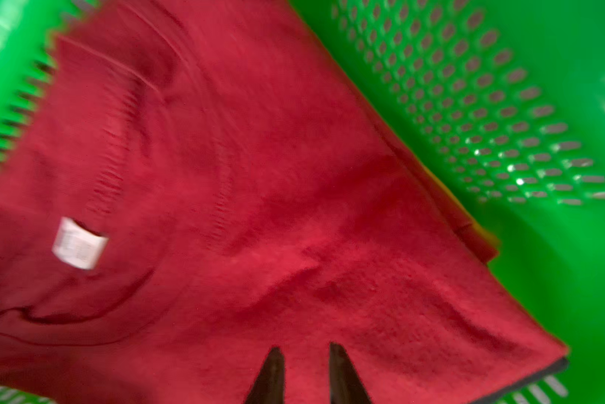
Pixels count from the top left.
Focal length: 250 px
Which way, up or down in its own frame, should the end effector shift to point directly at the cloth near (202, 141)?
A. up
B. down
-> A. up
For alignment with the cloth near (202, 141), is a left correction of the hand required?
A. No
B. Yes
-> B. Yes
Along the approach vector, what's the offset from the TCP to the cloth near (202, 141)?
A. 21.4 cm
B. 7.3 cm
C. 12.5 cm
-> B. 7.3 cm
